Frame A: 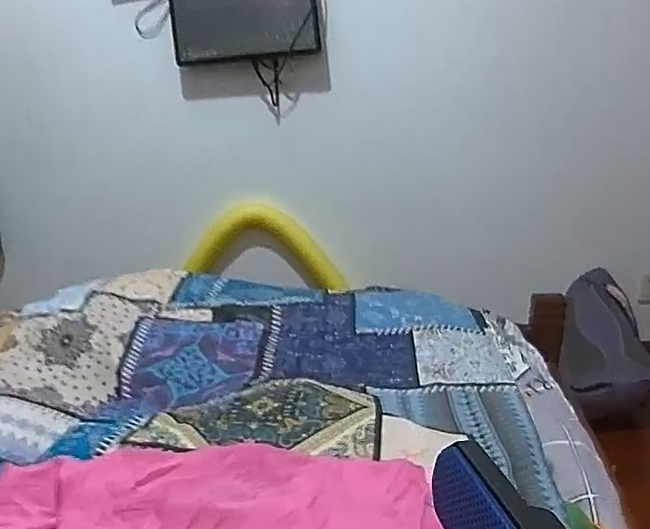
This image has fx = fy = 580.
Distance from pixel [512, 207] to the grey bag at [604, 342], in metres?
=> 0.46 metres
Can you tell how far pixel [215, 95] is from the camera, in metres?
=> 1.56 metres
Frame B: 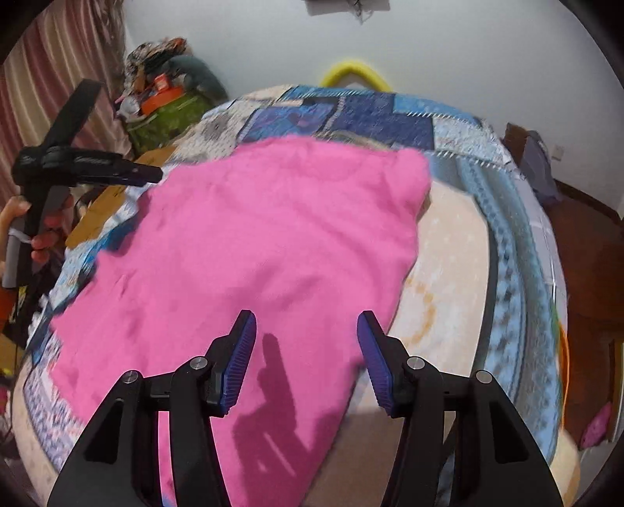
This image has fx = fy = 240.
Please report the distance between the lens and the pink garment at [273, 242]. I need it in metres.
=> 0.17 metres
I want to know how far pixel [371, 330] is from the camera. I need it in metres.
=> 0.09 metres
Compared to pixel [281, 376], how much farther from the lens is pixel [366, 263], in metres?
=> 0.03 metres
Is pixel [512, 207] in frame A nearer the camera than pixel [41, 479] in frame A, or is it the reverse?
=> Pixel [41, 479] in frame A
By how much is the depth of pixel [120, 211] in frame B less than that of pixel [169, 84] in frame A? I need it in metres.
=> 1.12 metres
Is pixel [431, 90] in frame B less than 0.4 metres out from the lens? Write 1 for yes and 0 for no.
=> 0
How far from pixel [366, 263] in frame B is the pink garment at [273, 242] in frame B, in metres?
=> 0.07 metres
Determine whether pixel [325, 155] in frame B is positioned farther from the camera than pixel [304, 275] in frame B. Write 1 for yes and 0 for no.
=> 1
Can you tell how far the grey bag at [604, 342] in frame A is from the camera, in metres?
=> 1.42 metres
